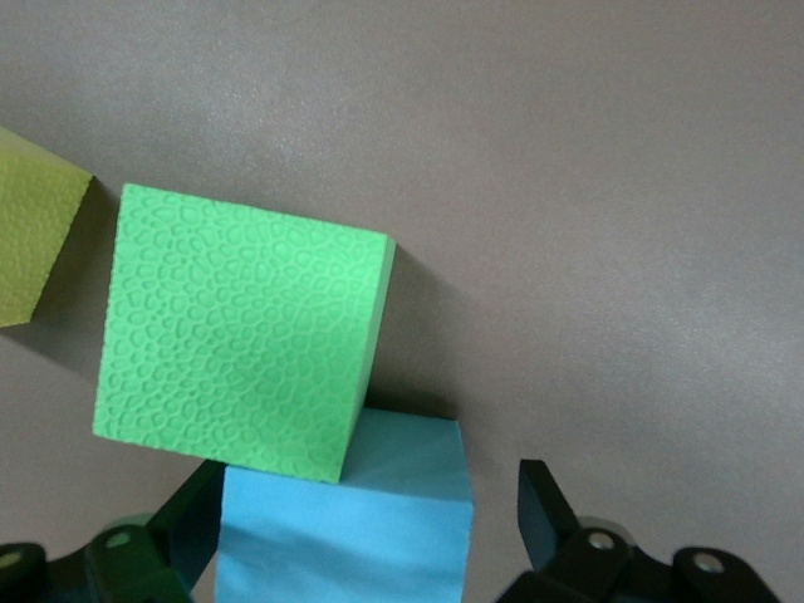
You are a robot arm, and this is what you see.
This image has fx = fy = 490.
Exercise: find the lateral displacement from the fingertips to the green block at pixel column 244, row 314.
0.026 m left

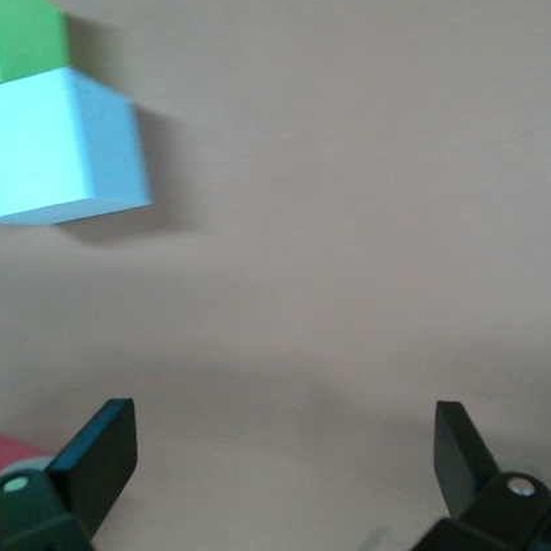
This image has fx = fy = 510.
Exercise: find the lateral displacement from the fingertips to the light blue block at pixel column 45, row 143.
0.111 m left

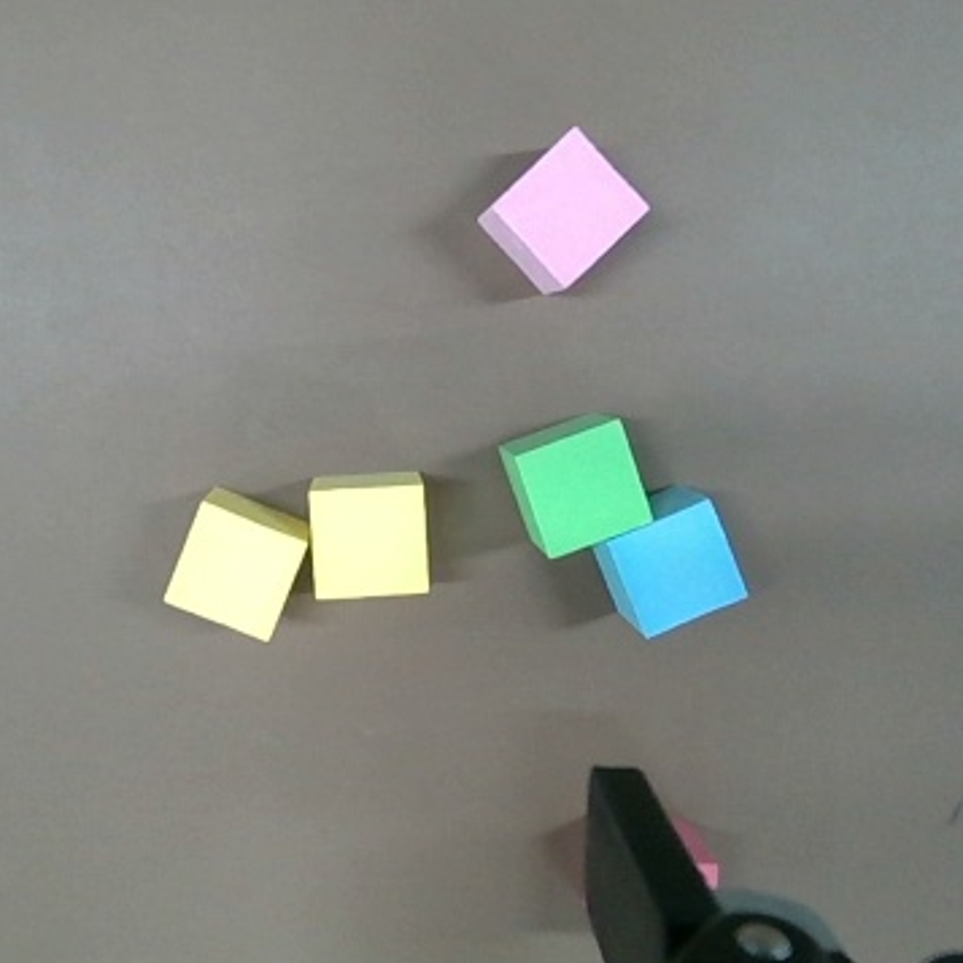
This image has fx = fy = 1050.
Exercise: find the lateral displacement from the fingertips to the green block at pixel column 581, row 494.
0.137 m right

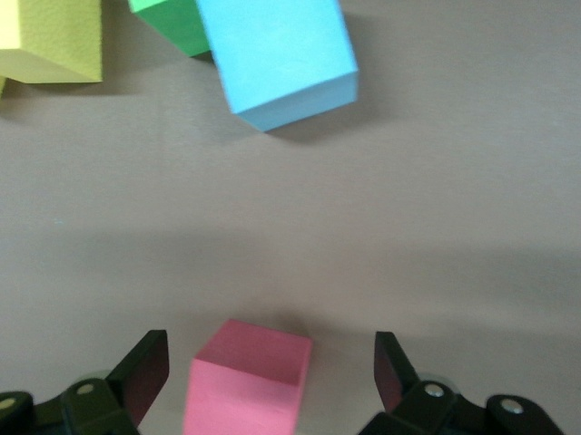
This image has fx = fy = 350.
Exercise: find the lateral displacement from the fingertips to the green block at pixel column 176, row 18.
0.051 m left

